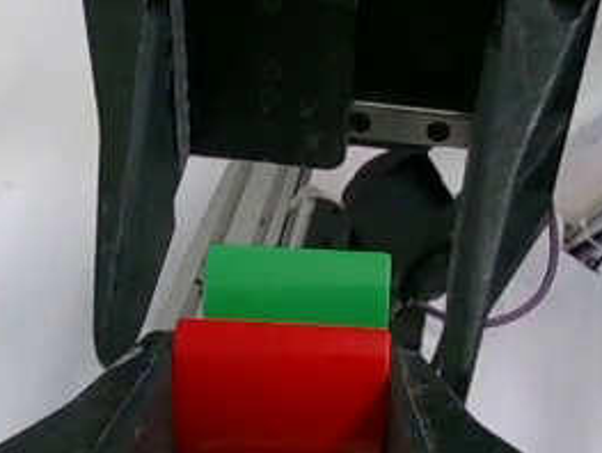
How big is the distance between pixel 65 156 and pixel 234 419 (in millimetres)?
492

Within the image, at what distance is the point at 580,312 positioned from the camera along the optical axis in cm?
83.1

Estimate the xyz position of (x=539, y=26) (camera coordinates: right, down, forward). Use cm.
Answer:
(4.6, -3.9, 17.4)

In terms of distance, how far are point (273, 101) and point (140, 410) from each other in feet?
0.423

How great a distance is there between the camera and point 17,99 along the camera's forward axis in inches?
23.85

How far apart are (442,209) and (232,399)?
0.404 m

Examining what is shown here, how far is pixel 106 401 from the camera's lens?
111mm

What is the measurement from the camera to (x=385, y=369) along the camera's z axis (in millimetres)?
134

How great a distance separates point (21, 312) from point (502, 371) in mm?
382

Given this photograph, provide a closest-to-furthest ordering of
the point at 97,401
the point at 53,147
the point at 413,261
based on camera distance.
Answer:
the point at 97,401 → the point at 413,261 → the point at 53,147

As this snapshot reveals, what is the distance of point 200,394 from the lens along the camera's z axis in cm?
13.5

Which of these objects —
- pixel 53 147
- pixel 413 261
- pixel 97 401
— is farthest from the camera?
pixel 53 147

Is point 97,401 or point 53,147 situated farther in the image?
point 53,147

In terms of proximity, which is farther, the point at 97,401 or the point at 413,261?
the point at 413,261

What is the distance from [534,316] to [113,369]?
0.698m

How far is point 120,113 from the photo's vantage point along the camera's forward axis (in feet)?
0.588

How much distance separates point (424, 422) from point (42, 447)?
43 millimetres

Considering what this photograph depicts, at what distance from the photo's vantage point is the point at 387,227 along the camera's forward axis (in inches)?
21.35

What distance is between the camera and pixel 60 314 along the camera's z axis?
519mm

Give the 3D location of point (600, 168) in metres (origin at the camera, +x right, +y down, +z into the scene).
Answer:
(0.292, -0.056, 0.871)

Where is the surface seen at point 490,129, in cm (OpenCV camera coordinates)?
(3.7, -1.9, 17.4)

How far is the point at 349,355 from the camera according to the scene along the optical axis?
13.5 cm

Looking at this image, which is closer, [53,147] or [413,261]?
[413,261]
